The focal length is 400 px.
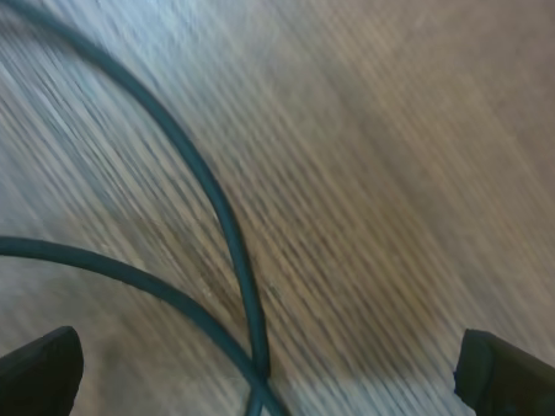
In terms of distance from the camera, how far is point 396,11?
10.8 cm

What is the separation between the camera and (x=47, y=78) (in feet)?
0.344

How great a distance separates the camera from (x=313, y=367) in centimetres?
10.9

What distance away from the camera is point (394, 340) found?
0.361 feet

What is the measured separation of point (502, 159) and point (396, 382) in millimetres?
68

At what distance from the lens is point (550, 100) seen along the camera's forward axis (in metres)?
0.110

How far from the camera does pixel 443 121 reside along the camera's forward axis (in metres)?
0.109

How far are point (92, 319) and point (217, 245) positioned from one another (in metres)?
0.039

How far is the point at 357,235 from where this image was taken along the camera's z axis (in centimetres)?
10.9

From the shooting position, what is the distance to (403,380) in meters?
0.110

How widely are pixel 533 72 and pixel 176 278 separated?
0.113 m

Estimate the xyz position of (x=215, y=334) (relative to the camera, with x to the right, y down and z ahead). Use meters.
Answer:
(-0.017, 0.034, 0.108)

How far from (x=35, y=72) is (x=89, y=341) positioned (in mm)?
74

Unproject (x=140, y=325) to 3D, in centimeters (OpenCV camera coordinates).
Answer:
(-3.7, 3.2, 10.7)

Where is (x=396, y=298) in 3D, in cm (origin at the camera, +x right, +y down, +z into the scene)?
(3.3, 2.5, 11.0)

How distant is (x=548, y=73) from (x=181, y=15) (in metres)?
0.102

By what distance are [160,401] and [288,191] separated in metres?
0.067

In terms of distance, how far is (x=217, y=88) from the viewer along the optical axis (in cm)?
10.6
